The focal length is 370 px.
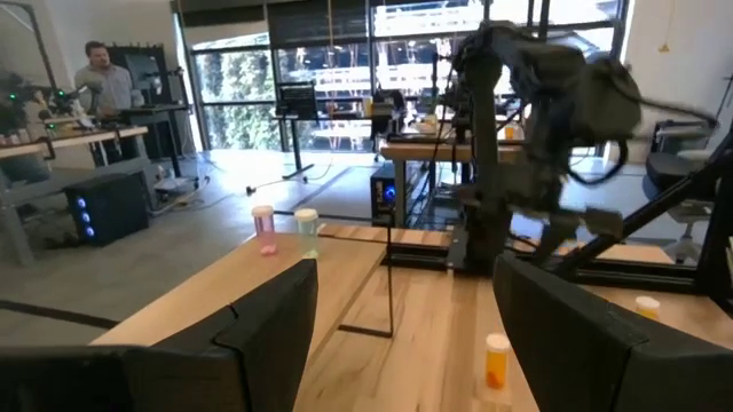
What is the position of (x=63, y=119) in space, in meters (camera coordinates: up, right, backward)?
(0.738, -2.515, -3.004)

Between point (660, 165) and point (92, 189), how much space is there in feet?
12.945

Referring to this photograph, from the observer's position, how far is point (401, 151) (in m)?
2.048

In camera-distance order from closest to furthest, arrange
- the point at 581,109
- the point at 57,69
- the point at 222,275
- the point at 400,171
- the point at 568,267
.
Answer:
the point at 581,109, the point at 222,275, the point at 568,267, the point at 400,171, the point at 57,69

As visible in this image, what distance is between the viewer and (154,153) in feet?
12.989

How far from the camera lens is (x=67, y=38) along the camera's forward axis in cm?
367.2

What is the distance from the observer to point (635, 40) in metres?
3.926

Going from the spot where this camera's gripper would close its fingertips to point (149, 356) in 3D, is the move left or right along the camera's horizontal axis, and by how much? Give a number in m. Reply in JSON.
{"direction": "left", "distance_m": 0.034}

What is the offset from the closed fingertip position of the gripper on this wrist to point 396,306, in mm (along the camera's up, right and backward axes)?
(-142, 34, -510)

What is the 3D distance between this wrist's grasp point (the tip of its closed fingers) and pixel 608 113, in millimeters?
338

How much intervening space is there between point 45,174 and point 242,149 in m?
2.570

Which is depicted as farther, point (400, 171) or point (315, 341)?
point (400, 171)

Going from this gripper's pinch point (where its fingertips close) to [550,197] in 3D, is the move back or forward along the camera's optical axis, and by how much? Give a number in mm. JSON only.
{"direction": "forward", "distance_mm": 294}

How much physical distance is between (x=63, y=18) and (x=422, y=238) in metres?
4.681

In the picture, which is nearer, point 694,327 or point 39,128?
point 694,327

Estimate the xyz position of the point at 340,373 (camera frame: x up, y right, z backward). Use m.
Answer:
(-0.214, -0.039, -0.480)

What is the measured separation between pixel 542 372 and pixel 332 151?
4933mm

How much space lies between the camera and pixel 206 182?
4493mm

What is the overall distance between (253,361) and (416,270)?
0.684 metres

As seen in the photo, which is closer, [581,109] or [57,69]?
[581,109]

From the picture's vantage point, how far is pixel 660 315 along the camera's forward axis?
563 mm

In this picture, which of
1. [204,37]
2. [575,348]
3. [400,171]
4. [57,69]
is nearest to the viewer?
[575,348]

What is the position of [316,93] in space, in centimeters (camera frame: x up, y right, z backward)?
(146.4, -67.5, -465.9)

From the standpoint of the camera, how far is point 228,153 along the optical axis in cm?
539.6

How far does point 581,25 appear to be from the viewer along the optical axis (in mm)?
4171

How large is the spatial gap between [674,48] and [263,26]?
4667mm

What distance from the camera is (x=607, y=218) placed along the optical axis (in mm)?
368
